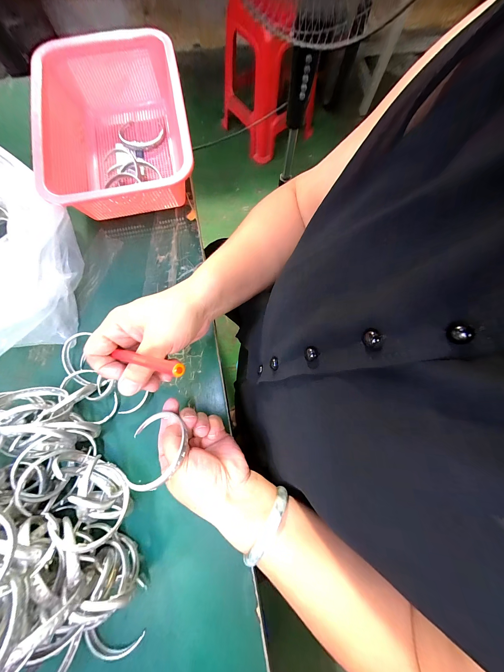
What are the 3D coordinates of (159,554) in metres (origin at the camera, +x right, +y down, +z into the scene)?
(-0.102, 0.239, 0.261)

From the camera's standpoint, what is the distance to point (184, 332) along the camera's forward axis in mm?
207

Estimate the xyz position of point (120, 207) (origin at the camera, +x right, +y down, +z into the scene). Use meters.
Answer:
(-0.194, -0.188, 0.351)

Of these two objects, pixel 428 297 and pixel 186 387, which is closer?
pixel 428 297

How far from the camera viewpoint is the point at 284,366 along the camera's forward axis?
0.655 feet

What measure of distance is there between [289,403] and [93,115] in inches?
21.10

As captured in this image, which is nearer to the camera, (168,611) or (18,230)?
(168,611)

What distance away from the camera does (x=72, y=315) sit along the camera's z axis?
0.318 meters

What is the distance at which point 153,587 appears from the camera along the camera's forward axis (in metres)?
0.251

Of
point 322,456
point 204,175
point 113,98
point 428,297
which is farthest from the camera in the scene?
point 204,175

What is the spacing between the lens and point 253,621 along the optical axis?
245 mm

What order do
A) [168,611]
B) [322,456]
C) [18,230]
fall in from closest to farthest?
[322,456], [168,611], [18,230]

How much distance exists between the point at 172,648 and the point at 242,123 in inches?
64.73

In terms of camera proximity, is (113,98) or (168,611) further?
(113,98)

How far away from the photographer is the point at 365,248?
0.161 metres

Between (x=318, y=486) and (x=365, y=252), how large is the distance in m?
0.177

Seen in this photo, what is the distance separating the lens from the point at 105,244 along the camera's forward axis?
35.3cm

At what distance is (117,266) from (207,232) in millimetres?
836

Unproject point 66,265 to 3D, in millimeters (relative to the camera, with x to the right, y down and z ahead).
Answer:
(-244, -93, 314)

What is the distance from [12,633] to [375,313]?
0.314 m

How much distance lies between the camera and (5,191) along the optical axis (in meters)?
0.282

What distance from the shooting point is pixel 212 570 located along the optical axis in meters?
0.259

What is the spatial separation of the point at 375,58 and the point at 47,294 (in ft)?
6.777
